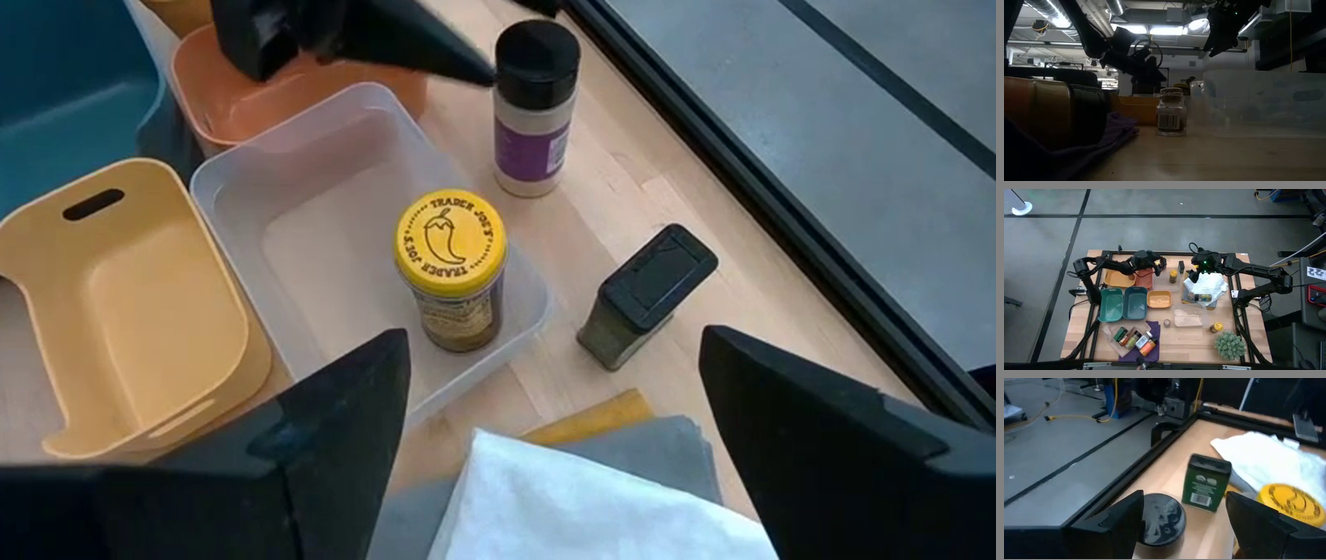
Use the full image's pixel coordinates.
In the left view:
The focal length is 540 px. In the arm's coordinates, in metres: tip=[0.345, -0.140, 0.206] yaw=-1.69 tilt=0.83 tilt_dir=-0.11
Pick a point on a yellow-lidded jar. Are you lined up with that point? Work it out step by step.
Yellow-lidded jar: pixel (450, 266)
Spot straight below the gripper: (529, 465)
Offset right in the image ≈ -0.034 m
Offset up in the image ≈ 0.070 m
Image right, in the arm's axes = (cos(yaw), sin(yaw)) = (cos(-1.69), sin(-1.69)) = (-0.119, -0.993)
Image up, in the arm's axes = (-sin(yaw), cos(yaw)) = (0.993, -0.119)
Move = offset right * image right + offset up * image up = -0.034 * (-0.119, -0.993) + 0.070 * (0.993, -0.119) = (0.074, 0.025) m
Goal = tip + move = (0.345, -0.140) + (0.074, 0.025) = (0.419, -0.115) m
Distance to move = sqrt(0.074^2 + 0.025^2) = 0.078 m
Lined up (within 0.02 m)? 0.078 >= 0.02, so no
